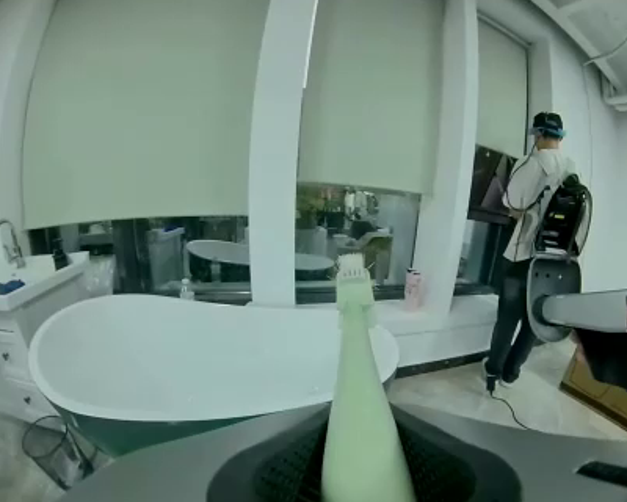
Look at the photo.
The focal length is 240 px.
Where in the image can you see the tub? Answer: (159, 355)
